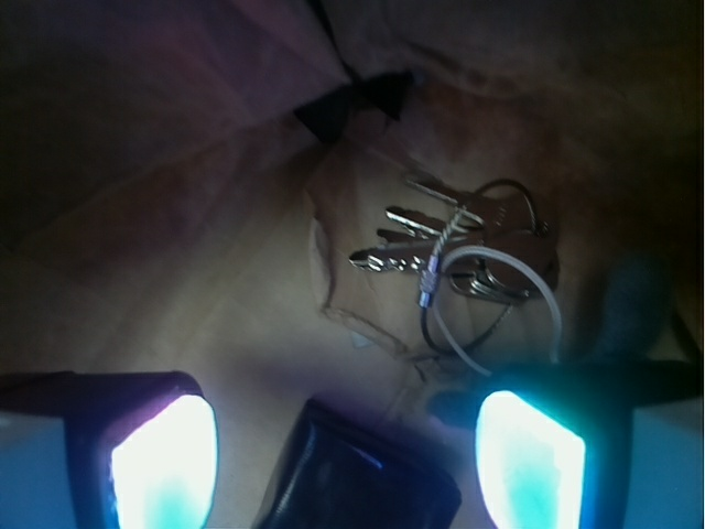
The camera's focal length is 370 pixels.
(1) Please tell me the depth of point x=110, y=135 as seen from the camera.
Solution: 66 mm
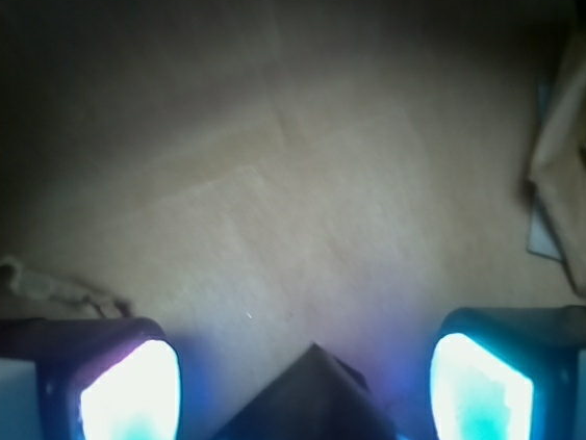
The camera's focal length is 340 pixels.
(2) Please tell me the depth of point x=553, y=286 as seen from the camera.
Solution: 74 mm
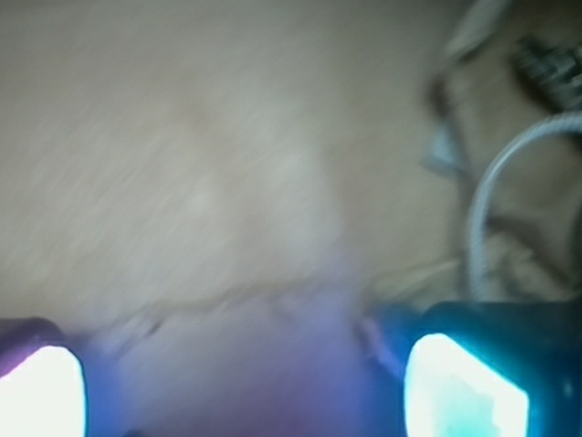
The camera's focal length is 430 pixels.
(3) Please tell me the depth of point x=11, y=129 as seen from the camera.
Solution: 70 mm
